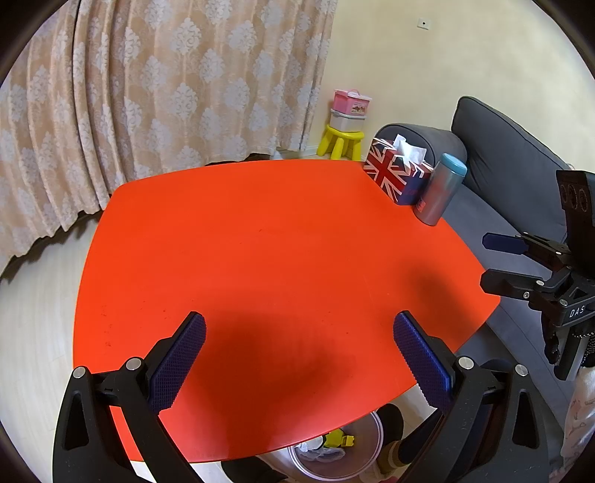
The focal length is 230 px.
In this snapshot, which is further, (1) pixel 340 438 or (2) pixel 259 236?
(1) pixel 340 438

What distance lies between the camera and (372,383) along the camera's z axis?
21.7cm

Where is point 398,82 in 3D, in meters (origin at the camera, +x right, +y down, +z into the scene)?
(0.658, -1.134, 1.117)

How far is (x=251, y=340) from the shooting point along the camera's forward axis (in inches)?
9.22

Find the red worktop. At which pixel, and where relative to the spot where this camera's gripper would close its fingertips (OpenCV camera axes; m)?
(267, 237), offset (-0.048, -0.056, 0.214)

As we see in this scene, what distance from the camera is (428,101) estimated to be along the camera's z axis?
40.90 inches

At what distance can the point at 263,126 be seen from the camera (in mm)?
1142

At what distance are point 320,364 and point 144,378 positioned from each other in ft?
0.66

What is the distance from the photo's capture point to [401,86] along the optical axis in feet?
3.67

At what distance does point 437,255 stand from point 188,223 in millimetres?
453

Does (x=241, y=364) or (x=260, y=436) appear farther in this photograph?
(x=241, y=364)

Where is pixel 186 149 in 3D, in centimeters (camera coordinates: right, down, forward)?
(-55.2, -49.4, 93.1)

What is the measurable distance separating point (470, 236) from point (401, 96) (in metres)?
1.18

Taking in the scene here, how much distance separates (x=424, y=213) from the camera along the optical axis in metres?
0.44

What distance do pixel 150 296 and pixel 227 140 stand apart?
106.9 centimetres

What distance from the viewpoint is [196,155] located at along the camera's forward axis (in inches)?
39.67

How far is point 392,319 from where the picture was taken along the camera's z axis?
0.916 ft

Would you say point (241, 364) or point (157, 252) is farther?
point (157, 252)
